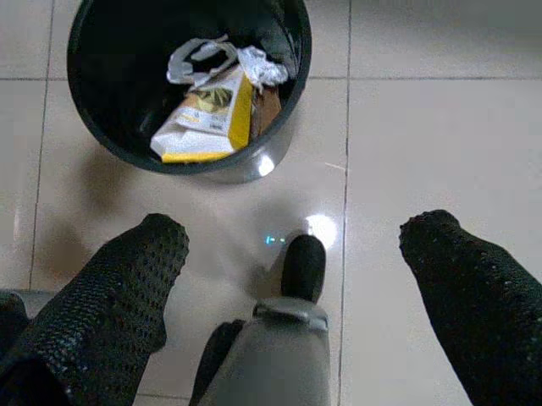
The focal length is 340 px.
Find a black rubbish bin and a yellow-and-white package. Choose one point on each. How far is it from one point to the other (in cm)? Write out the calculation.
Black rubbish bin: pixel (123, 40), depth ≈ 42.1 cm
Yellow-and-white package: pixel (207, 127), depth ≈ 42.5 cm
Difference in the image plane ≈ 14.9 cm
Depth difference = 42.5 - 42.1 = 0.4 cm
Total distance = √(difference in the image plane² + depth difference²) = √(14.9² + 0.4²) = 14.9 cm
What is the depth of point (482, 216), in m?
0.56
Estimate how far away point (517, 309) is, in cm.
6.0
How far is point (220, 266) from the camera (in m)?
0.60
